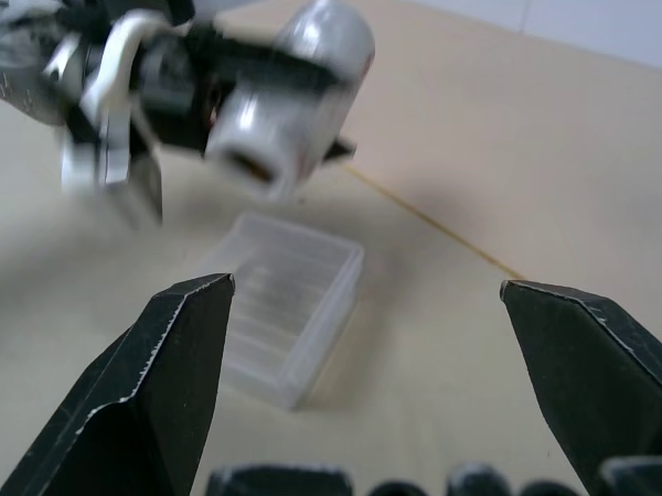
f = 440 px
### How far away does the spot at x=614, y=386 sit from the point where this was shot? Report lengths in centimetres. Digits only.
6.6

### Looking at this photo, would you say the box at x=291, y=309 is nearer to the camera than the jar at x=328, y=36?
no

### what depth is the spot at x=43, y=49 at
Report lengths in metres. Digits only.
0.213

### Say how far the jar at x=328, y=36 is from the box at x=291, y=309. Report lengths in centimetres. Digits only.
16.5

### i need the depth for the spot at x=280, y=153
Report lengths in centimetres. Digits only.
19.3

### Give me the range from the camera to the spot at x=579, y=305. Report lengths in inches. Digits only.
2.9

